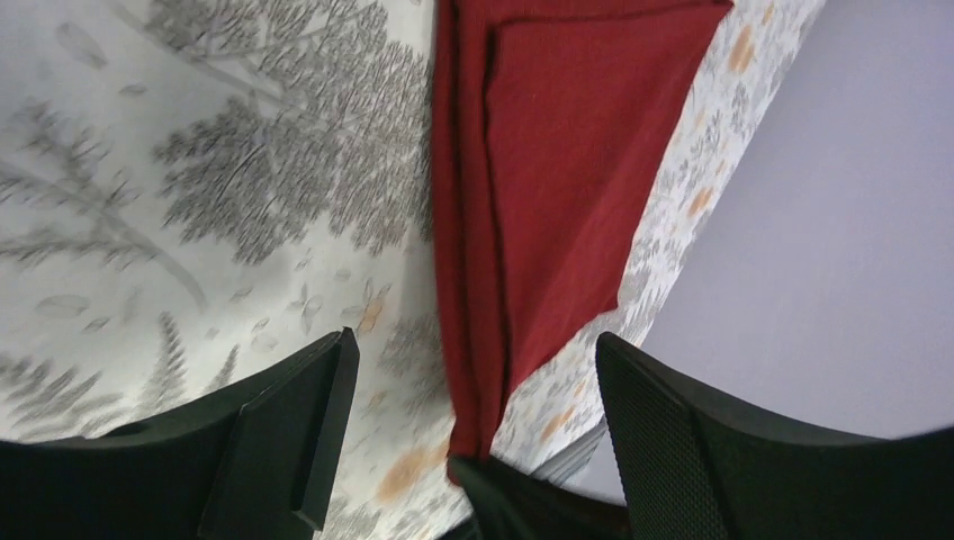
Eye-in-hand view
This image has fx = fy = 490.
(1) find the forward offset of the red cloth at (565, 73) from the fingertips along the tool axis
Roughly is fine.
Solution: 5 inches
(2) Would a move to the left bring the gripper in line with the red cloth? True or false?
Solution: False
